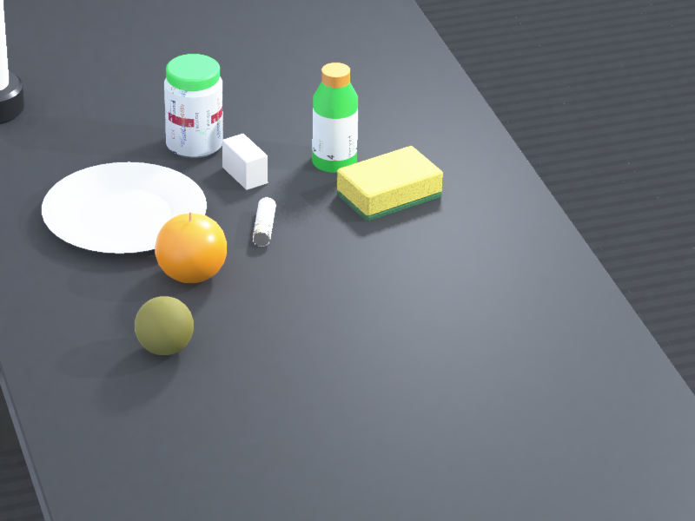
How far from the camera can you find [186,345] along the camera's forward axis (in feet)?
7.50

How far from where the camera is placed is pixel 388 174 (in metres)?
2.51

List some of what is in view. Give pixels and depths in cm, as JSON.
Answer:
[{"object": "sponge", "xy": [389, 183], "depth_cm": 249.3}, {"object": "block", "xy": [245, 161], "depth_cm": 251.8}]

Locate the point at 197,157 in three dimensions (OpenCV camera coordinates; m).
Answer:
(-0.162, -0.112, 2.585)

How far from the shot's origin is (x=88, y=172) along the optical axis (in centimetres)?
253.7

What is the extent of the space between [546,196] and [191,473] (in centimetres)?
58.3

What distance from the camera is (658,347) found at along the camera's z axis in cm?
232.1

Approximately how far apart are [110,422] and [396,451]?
26.7 cm

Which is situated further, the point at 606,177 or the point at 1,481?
the point at 606,177

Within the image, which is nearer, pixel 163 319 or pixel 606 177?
pixel 163 319

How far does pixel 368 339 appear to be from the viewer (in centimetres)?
232.3

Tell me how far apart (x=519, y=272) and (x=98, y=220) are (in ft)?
1.44

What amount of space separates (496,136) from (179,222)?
0.44 metres

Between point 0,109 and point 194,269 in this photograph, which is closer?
point 194,269

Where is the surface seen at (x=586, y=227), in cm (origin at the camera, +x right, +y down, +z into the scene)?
(40.2, -5.6, 400.4)

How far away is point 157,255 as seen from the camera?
237.6cm

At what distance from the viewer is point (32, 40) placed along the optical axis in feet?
9.16

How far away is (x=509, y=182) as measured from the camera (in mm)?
2559
